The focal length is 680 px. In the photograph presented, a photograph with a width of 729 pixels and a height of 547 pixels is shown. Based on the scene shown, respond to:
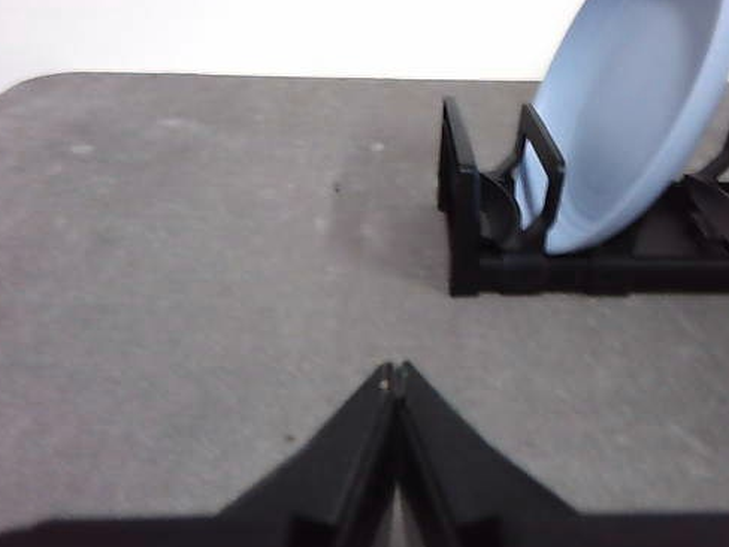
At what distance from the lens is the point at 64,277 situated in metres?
0.400

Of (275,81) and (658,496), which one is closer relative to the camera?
(658,496)

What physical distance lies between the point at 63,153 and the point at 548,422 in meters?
0.440

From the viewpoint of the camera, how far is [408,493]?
109 millimetres

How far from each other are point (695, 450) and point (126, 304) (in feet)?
0.951

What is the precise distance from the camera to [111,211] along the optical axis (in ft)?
1.529

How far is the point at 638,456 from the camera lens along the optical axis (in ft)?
0.930

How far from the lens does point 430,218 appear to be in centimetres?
45.7

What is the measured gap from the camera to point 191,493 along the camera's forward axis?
0.272 m

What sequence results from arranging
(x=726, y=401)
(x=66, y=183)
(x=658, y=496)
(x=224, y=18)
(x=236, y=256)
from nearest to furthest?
(x=658, y=496) < (x=726, y=401) < (x=236, y=256) < (x=66, y=183) < (x=224, y=18)

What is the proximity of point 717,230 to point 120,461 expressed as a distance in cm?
35.3

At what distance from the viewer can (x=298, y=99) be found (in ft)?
2.184

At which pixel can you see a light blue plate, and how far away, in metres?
(647, 73), 0.374 metres

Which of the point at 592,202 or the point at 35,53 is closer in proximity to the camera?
the point at 592,202

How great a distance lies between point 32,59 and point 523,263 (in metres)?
0.607

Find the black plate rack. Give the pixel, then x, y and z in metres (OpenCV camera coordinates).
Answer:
(622, 268), at (0.144, -0.003, 0.373)

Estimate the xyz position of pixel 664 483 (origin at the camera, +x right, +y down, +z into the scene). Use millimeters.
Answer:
(120, 84, 271)

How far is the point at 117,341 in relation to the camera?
0.351 m

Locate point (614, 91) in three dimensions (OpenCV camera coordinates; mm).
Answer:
(152, -110, 403)
